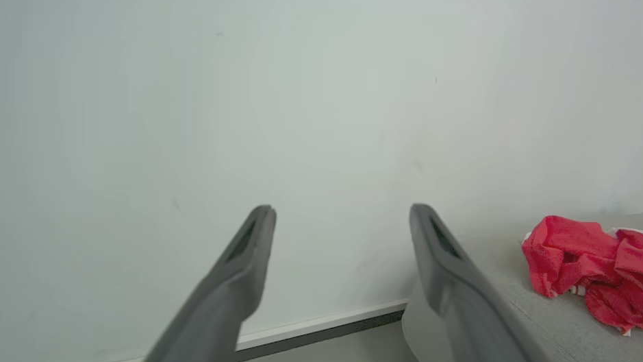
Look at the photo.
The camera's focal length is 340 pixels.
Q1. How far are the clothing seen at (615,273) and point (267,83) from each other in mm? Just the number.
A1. 558

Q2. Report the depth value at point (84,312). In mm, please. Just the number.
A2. 514

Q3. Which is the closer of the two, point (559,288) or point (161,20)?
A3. point (161,20)

